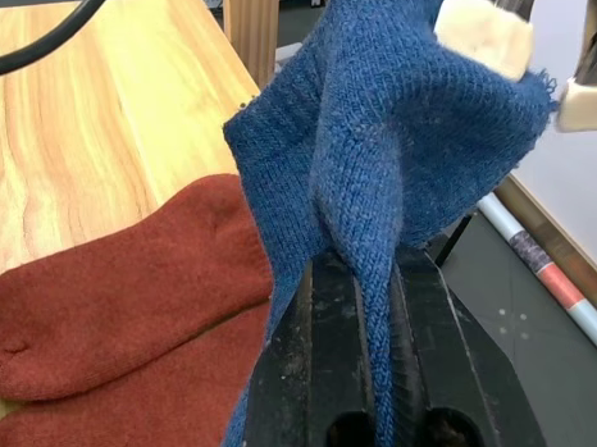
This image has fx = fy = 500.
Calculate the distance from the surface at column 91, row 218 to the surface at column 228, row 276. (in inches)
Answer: Straight line: 3.6 in.
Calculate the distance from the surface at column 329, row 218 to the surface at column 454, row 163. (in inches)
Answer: Straight line: 1.3 in.
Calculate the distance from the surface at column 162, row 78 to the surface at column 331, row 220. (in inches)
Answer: Straight line: 13.8 in.
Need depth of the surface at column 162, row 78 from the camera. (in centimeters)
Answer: Roughly 39.8 cm from the viewpoint.
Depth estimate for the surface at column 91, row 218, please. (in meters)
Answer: Around 0.302 m.
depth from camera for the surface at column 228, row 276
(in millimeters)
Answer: The camera is 289 mm from the surface at column 228, row 276.
